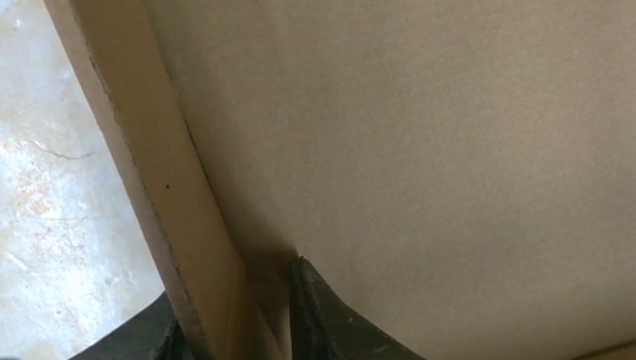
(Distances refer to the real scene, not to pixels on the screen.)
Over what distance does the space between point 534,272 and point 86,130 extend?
0.133m

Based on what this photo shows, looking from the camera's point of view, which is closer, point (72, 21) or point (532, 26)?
point (72, 21)

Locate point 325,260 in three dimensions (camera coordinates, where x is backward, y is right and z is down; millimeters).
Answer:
(-150, 2, 23)

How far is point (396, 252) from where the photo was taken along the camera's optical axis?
0.153 meters

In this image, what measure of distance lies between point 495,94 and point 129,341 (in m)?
0.111

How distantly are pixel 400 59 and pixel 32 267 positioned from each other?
11.7cm

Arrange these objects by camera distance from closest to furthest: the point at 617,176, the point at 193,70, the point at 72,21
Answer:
the point at 72,21 < the point at 193,70 < the point at 617,176

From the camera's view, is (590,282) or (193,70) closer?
(193,70)

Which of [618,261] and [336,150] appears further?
[618,261]

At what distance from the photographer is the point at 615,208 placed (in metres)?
0.160

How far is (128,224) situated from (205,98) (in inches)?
1.66

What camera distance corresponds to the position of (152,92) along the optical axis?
4.32 inches

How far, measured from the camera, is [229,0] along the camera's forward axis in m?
0.131

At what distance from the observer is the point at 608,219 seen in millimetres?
160

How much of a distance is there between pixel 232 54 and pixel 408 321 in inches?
3.60

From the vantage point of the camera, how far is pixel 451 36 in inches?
5.56

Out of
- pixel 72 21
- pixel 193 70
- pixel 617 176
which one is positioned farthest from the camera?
pixel 617 176

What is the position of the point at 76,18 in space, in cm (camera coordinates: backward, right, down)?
(-7.9, -3.8, -2.5)

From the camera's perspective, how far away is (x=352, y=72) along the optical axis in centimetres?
13.9

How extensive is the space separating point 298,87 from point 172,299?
70mm

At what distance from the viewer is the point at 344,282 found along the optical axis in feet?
0.501

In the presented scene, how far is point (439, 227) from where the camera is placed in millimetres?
153

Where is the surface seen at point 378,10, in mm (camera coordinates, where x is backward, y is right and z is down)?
(-137, 14, -42)
